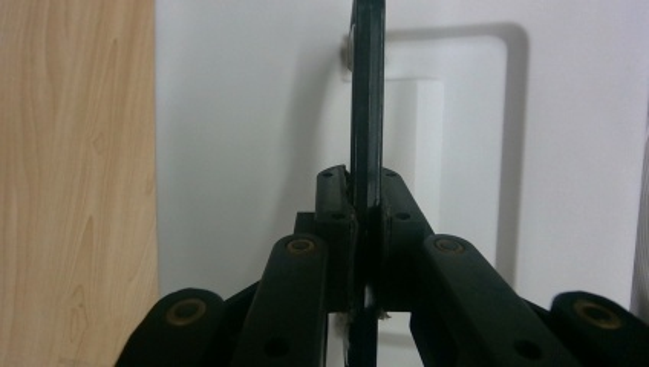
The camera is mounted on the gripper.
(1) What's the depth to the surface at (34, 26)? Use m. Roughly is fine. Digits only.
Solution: 0.32
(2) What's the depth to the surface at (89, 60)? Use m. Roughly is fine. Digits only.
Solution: 0.32
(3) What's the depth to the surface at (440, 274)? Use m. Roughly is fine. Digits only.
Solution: 0.07
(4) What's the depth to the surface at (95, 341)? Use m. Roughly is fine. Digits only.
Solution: 0.34
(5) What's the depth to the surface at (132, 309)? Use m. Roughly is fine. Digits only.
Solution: 0.34
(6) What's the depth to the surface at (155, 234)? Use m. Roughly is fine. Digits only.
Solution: 0.33
